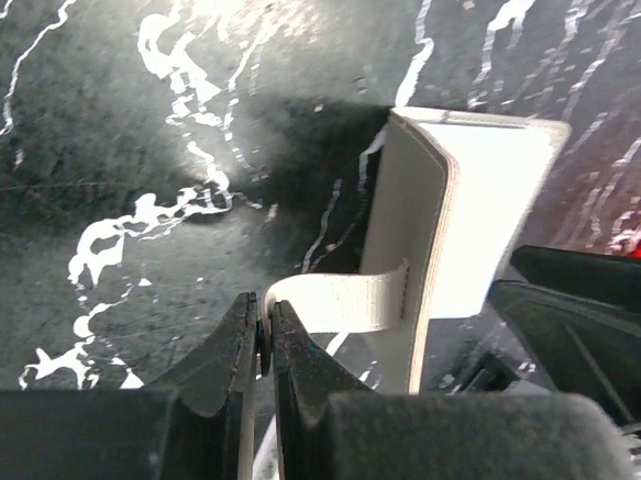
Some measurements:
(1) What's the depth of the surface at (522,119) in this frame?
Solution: Around 9.4 in.
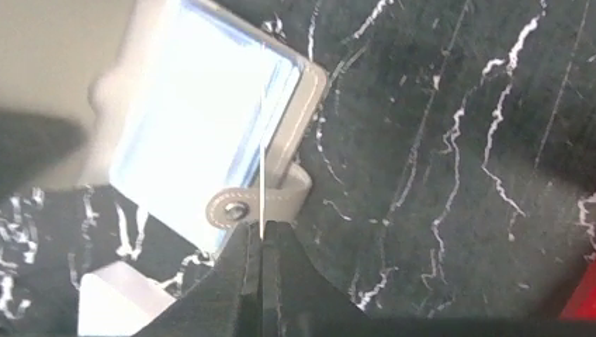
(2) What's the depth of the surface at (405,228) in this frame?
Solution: Around 9.3 in.
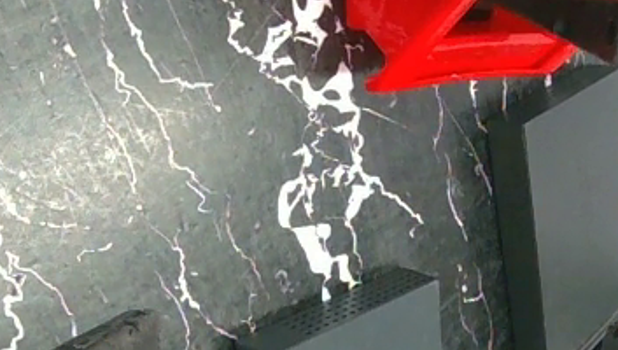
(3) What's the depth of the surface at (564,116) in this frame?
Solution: Around 15.8 in.
